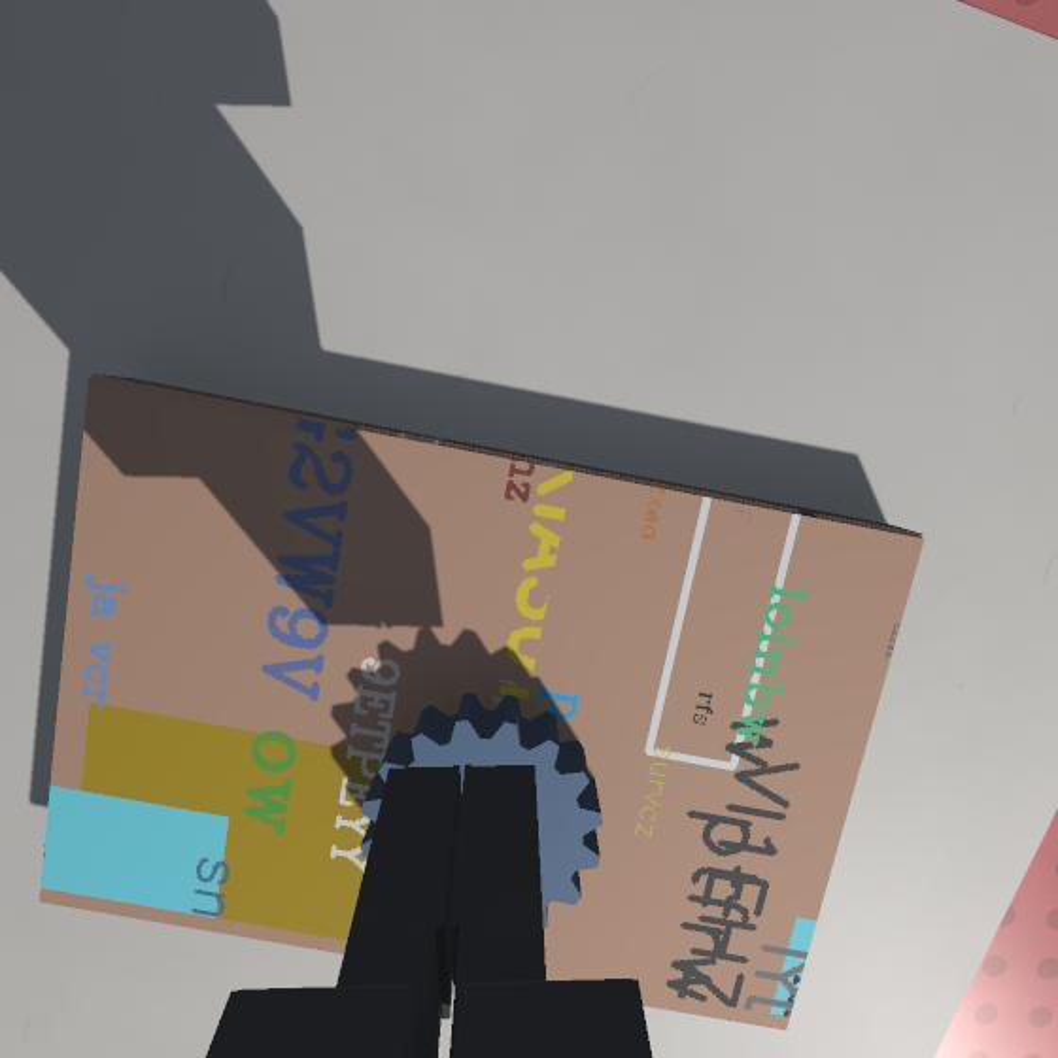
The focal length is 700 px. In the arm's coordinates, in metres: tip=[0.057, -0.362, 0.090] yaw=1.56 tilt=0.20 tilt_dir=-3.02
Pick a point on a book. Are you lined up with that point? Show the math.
Book: at (435, 590)
Where the gripper would land: (472, 758)
Gap right in the picture ≈ -0.009 m
Gap up in the picture ≈ 0.034 m
Picture right, in the arm's axes = (cos(yaw), sin(yaw)) = (cos(1.56), sin(1.56)) = (0.011, 1.000)
Picture up, in the arm's axes = (-sin(yaw), cos(yaw)) = (-1.000, 0.011)
Move = gap right × picture right + gap up × picture up = -0.009 × (0.011, 1.000) + 0.034 × (-1.000, 0.011) = (-0.034, -0.009) m
New position = tip + move = (0.057, -0.362) + (-0.034, -0.009) = (0.023, -0.371) m
Distance to move = √((-0.034)² + (-0.009)²) = 0.035 m
Lined up (within 0.02 m)? 0.035 ≥ 0.02, so no
